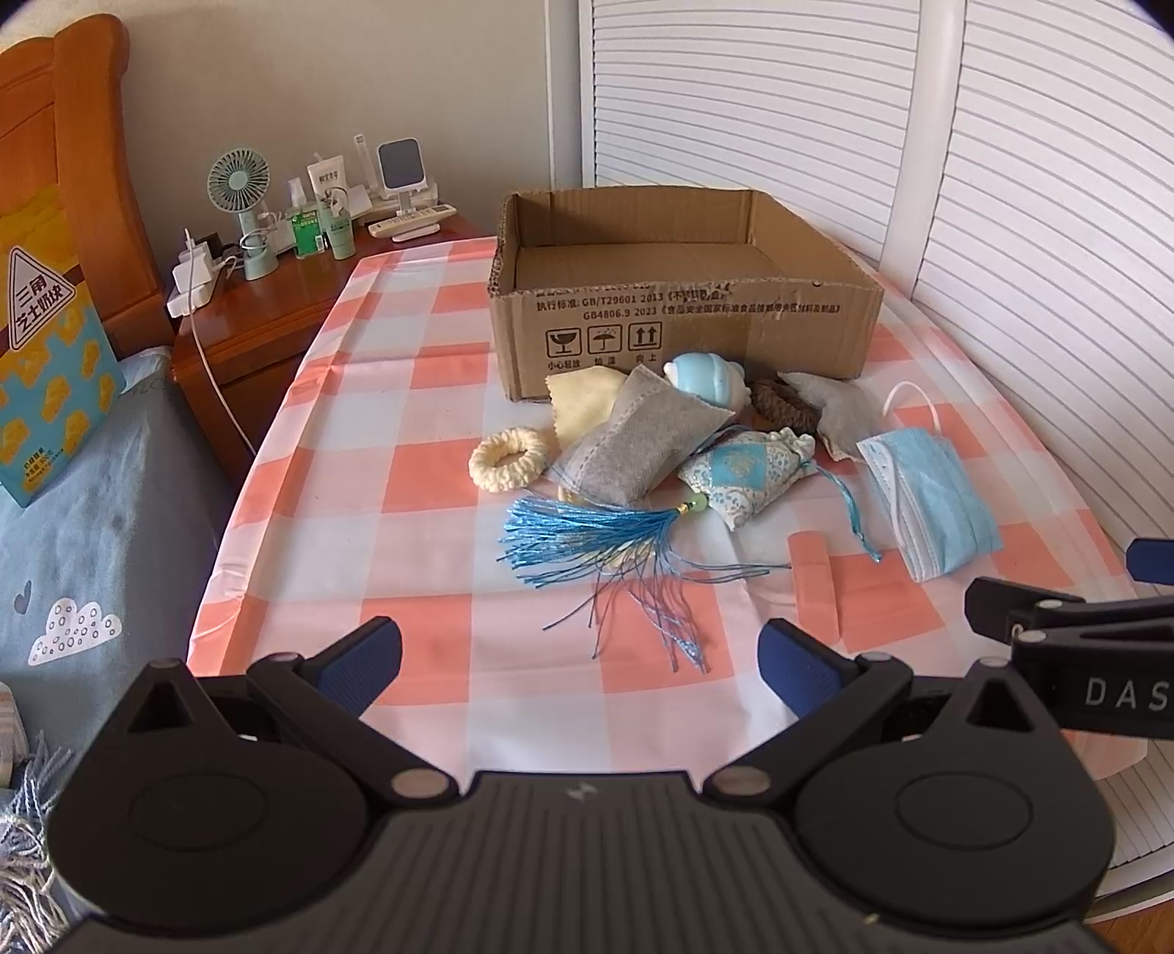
Q1. Width across the grey fabric sachet at [654, 425], please.
A1. around 45mm

Q2. Determine the length of the grey fabric sachet at [654, 425].
A2. around 77mm

Q3. How far back from the lens is the grey fabric sachet at [654, 425]?
A3. around 275mm

Q4. Which of the blue face mask and the wooden nightstand at [258, 329] is the camera farther from?
A4. the wooden nightstand

